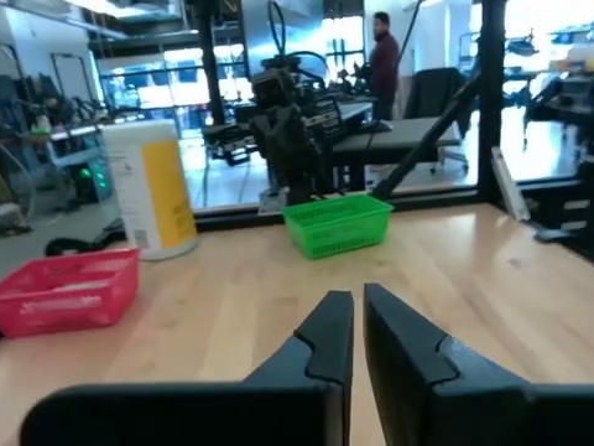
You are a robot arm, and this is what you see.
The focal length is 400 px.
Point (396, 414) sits seven centimetres from the camera.
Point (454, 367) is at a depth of six centimetres.
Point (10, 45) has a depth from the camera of four hundred eighteen centimetres.
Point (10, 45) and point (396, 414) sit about five hundred thirty-five centimetres from each other.
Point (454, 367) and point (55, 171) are four hundred sixty-six centimetres apart.
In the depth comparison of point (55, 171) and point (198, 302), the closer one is point (198, 302).
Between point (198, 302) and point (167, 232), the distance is eighteen centimetres.
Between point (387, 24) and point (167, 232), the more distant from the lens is point (387, 24).
